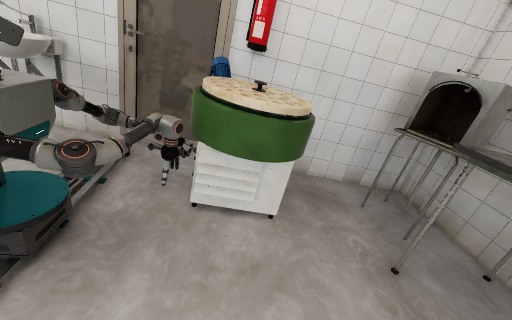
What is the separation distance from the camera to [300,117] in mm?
1359

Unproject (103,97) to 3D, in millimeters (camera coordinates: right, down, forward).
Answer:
(-1390, -570, 2092)

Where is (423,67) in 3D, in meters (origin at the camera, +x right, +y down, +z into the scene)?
(1.508, -0.833, 2.066)

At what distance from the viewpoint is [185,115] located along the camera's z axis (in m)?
2.196

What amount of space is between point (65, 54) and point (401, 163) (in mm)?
3359

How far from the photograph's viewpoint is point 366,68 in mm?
2055

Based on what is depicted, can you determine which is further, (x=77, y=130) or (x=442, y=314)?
(x=77, y=130)

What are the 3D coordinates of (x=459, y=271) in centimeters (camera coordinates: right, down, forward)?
(146.3, 80.1, 165.0)

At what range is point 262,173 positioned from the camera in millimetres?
1499

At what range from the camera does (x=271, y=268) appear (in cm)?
129.6

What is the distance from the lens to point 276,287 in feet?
3.926

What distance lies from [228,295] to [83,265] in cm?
68.9

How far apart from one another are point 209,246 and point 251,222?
366mm

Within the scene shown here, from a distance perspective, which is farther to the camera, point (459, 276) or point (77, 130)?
point (77, 130)

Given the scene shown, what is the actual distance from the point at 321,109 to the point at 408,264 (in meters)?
1.422

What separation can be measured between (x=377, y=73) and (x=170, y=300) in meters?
2.298

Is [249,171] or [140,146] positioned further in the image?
[140,146]

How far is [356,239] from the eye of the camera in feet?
5.589

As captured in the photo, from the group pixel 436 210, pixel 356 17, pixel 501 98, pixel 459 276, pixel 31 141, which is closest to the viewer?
pixel 31 141

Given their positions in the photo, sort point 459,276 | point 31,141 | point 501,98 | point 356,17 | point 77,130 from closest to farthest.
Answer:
1. point 31,141
2. point 501,98
3. point 459,276
4. point 356,17
5. point 77,130

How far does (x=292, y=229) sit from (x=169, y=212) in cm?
85.1

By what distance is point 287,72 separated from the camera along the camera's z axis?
6.721 feet

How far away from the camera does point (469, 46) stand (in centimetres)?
200.3
